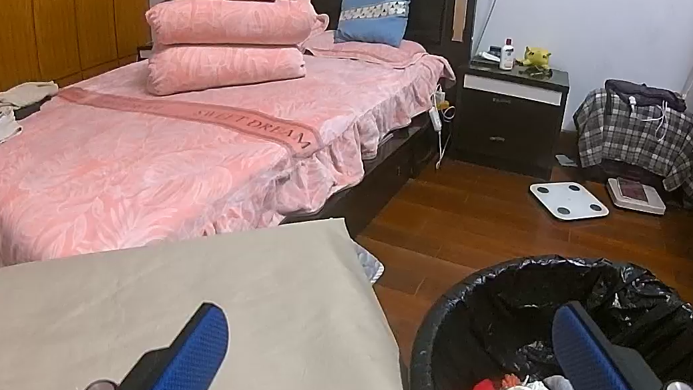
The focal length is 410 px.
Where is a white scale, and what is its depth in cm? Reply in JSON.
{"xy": [567, 200], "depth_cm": 169.2}
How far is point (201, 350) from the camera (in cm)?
8.8
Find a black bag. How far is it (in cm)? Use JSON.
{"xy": [489, 326], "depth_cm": 46.1}
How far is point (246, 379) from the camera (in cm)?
33.5
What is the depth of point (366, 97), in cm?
137.1
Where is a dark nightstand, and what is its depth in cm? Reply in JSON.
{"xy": [508, 121], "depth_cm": 183.4}
